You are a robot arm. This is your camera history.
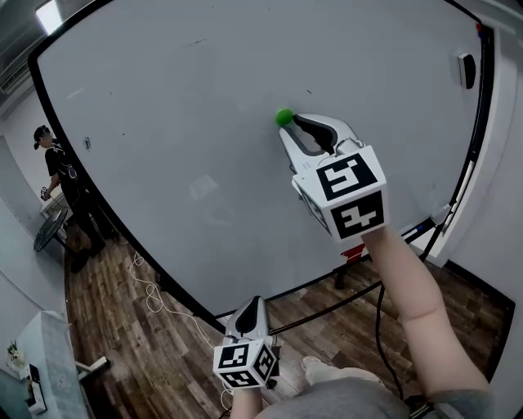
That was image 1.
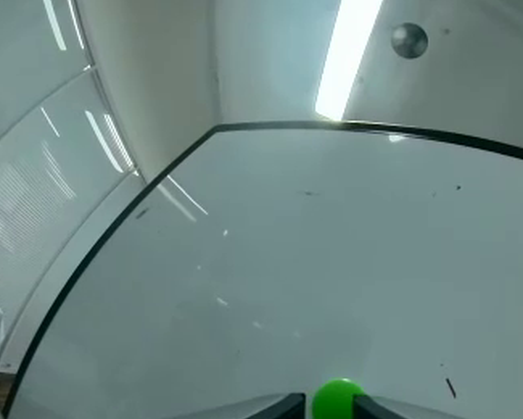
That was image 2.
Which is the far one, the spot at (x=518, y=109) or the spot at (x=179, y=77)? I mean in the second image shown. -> the spot at (x=179, y=77)
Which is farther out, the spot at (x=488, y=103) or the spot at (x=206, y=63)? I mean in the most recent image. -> the spot at (x=206, y=63)
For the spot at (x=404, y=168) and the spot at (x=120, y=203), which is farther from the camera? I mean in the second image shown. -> the spot at (x=120, y=203)
